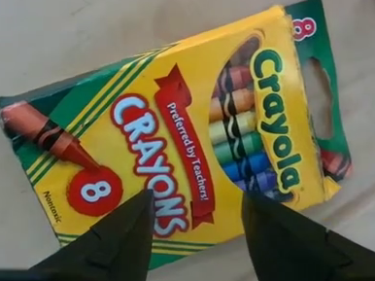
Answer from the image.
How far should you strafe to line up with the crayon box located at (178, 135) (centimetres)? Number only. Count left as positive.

+0.8

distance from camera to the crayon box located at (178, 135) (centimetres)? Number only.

10.2

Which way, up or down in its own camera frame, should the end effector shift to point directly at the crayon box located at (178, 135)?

up

